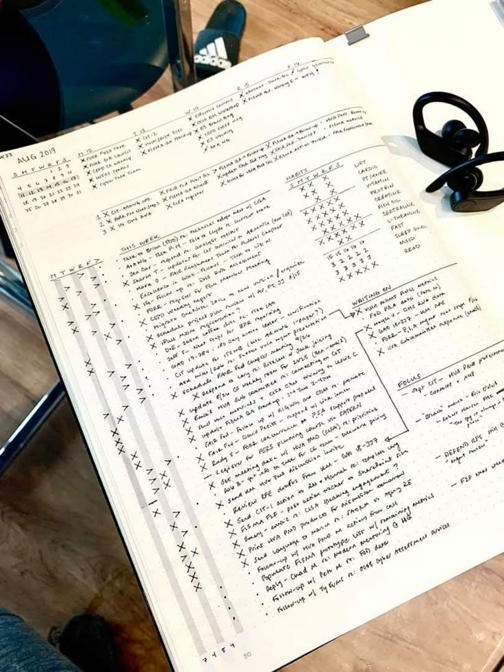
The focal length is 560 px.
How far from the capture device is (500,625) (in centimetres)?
50

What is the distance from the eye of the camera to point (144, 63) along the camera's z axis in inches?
21.9

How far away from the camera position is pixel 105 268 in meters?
0.40

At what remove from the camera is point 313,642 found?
0.33 meters

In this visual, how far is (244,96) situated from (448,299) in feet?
0.74

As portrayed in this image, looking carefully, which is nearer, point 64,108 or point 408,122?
point 408,122

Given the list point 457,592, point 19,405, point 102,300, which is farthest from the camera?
point 19,405

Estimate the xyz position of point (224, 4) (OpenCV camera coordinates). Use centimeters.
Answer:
(-3, -38, 64)

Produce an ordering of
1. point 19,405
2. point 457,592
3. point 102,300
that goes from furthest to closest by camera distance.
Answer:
point 19,405 → point 457,592 → point 102,300

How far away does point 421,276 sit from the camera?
39 centimetres

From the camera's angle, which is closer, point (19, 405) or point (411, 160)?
point (411, 160)

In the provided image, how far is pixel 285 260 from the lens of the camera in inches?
15.6

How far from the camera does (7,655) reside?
0.47m

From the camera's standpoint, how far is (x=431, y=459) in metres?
0.35

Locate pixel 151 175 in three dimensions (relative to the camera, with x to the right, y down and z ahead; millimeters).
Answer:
(-77, -123, 428)

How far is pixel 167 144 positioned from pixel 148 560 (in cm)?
30

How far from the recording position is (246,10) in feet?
2.07

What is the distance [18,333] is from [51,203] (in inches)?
14.5

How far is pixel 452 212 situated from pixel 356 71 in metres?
0.14

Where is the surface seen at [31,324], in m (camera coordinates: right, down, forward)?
(-0.29, -0.02, 0.74)

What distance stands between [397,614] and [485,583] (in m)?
0.08

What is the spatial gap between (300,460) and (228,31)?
0.51 meters

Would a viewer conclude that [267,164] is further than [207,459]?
Yes
